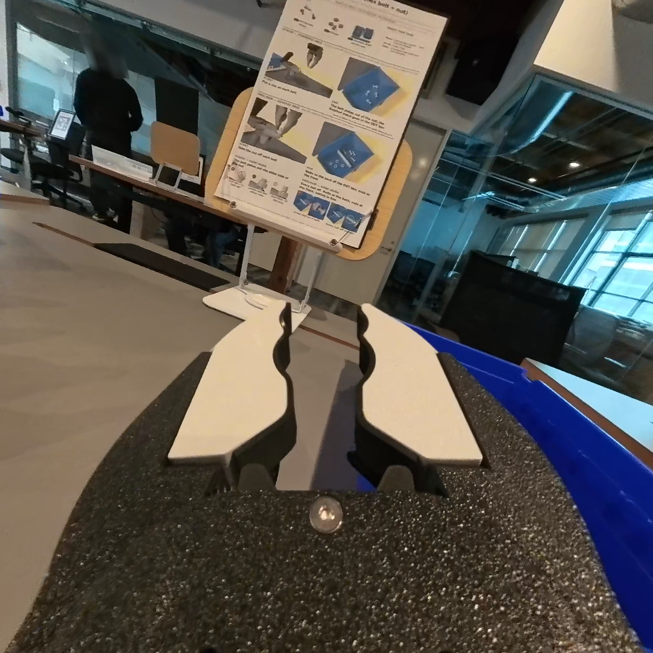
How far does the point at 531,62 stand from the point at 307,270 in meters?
2.87

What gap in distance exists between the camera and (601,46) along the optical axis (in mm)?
1906

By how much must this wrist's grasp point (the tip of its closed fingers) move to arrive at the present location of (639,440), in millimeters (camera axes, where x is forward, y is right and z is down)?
(231, 427, 165)

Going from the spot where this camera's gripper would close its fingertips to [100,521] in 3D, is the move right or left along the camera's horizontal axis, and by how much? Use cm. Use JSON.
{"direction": "left", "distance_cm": 4.2}

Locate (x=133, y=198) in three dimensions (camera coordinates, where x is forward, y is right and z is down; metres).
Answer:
(1.878, -1.325, -0.878)

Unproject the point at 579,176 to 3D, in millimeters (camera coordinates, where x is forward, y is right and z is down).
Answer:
(4111, 3799, -2253)

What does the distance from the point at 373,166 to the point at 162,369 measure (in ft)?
1.51

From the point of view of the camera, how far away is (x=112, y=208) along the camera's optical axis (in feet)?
7.52

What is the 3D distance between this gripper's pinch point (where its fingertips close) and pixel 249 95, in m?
0.56

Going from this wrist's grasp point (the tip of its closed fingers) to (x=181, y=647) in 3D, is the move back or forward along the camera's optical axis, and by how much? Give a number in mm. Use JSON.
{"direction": "back", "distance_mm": 107}

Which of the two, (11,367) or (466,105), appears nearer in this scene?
(11,367)

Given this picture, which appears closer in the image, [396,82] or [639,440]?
[639,440]

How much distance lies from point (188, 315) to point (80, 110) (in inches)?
121.98

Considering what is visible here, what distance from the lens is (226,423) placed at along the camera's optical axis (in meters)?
0.07

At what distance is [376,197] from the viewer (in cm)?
48.6

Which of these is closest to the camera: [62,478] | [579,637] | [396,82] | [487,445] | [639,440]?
[579,637]

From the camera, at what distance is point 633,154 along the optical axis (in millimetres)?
3406

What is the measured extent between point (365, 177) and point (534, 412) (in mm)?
438

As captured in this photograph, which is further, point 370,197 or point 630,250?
point 630,250

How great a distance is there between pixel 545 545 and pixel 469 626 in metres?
0.02

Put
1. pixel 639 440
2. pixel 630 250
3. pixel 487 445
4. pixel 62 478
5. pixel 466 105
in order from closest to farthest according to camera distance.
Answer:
pixel 487 445, pixel 62 478, pixel 639 440, pixel 466 105, pixel 630 250

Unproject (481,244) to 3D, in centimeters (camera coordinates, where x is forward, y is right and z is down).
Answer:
(467.8, 263.9, -140.8)

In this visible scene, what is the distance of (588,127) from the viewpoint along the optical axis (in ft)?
9.98

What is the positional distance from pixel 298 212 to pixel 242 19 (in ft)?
14.64

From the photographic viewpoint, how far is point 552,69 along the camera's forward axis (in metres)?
1.97

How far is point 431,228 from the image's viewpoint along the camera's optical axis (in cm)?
384.1

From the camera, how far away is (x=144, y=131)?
384.4 centimetres
